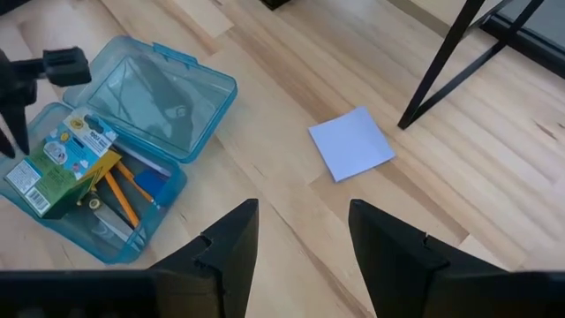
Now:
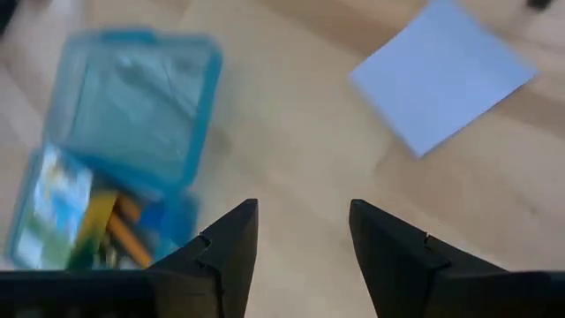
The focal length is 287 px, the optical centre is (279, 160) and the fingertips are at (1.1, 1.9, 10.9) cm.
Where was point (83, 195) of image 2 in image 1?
[101, 148]
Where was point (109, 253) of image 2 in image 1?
[93, 200]
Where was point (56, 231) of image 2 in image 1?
[61, 170]
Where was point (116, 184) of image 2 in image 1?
[121, 149]
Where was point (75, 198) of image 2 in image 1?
[92, 148]
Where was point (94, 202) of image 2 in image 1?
[105, 156]
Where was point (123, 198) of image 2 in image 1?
[121, 159]
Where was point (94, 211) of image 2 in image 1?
[101, 162]
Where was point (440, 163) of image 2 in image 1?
[345, 188]
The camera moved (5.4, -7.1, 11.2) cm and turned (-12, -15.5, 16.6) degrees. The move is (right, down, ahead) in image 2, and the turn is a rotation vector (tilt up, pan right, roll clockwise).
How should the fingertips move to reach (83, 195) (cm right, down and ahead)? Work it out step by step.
Same point in image 1: (101, 148)
Lens distortion: small
Without the rotation = (101, 148) rotated by (12, 15.5, -16.6) degrees = (188, 128)
Parallax in x = 188 - 83 = 105 px
Pixels from centre = 188 - 279 = -91 px
Depth = (focal length · move right - pixels from centre · move ahead) / parallax = (287 · 5.4 - (-91) · 11.2) / 105 = (1549.8 - (-1019.2)) / 105 = 2569 / 105 = 24.5 cm
Right of the camera ≈ -17.0 cm
Down from the camera ≈ 3.0 cm
From the fingertips = (right, down, depth) - fingertips = (-17.0, 3.0, 24.5) - (1.1, 1.9, 10.9) = (-18.1, 1.1, 13.6) cm
Would closing now pinch that exact spot? no
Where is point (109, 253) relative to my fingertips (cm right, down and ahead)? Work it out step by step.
Same point in image 1: (93, 200)
Lens distortion: small
Without the rotation = (93, 200) rotated by (12, 15.5, -16.6) degrees = (199, 173)
Parallax in x = 199 - 109 = 90 px
Pixels from centre = 199 - 279 = -80 px
Depth = (focal length · move right - pixels from centre · move ahead) / parallax = (287 · 5.4 - (-80) · 11.2) / 90 = (1549.8 - (-896)) / 90 = 2445.8 / 90 = 27.2 cm
Right of the camera ≈ -16.4 cm
Down from the camera ≈ 8.8 cm
From the fingertips = (right, down, depth) - fingertips = (-16.4, 8.8, 27.2) - (1.1, 1.9, 10.9) = (-17.5, 6.9, 16.3) cm
Would closing now pinch that exact spot? no
